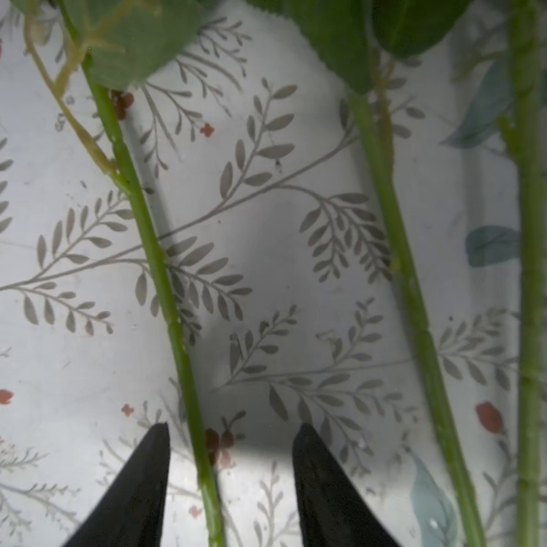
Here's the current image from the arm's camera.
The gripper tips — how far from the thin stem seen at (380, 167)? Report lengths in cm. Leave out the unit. 9.0
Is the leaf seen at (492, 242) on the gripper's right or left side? right
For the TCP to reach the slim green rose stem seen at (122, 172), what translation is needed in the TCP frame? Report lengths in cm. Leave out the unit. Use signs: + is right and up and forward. [-3.5, 6.8, 4.2]
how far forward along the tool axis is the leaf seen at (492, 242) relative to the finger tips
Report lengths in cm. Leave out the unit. 2.0
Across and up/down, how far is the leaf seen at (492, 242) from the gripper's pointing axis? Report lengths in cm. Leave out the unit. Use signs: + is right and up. [7.7, 5.3]
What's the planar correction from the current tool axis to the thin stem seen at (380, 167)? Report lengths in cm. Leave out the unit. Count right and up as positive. [4.5, 7.1]
